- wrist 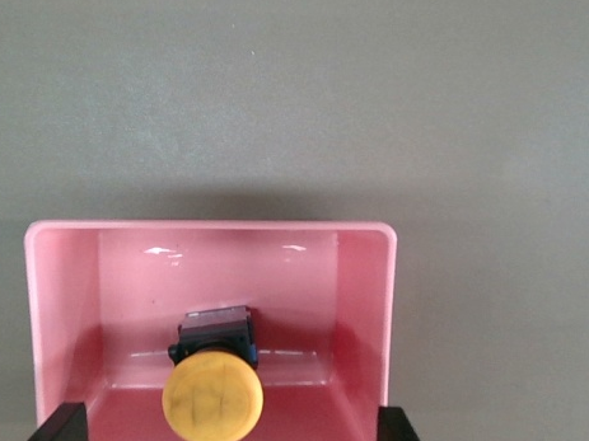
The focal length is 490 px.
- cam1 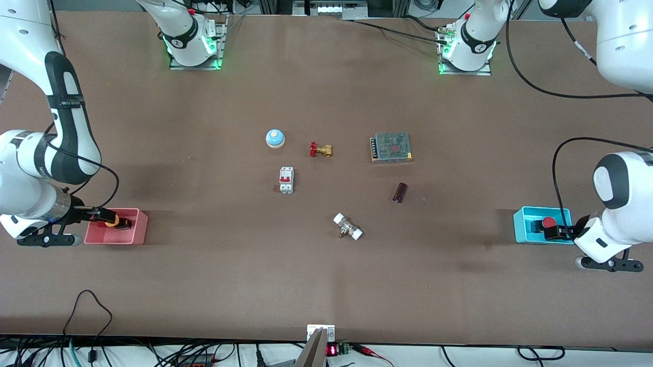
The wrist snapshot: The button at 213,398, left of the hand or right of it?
Left
